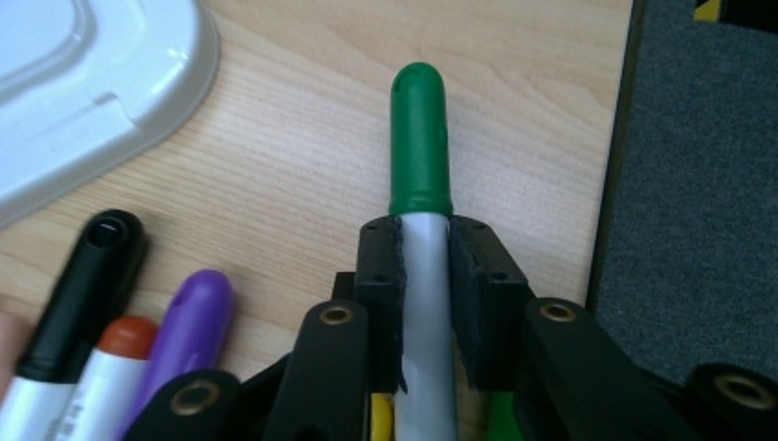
Query: Which way, rightward or leftward in the camera's view, must the green-capped marker at (419, 133) be slid to knock into the white lid at (109, 61)?
Result: Leftward
Query: With columns numbered from the left edge, is the column shift that would bring the white lid at (109, 61) to the centre negative or positive?
Result: Positive
